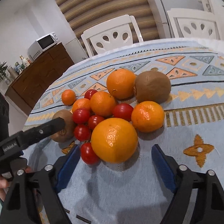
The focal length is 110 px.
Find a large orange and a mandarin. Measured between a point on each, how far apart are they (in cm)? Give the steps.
Large orange: pixel (114, 140), depth ≈ 11.0 cm
Mandarin: pixel (147, 116), depth ≈ 12.8 cm
Difference in the image plane ≈ 4.6 cm
Depth difference = 12.8 - 11.0 = 1.8 cm
Distance = √(difference in the image plane² + depth difference²) = √(4.6² + 1.8²) = 4.9 cm
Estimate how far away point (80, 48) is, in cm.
159.4
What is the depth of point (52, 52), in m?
1.21
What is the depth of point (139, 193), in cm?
10.2
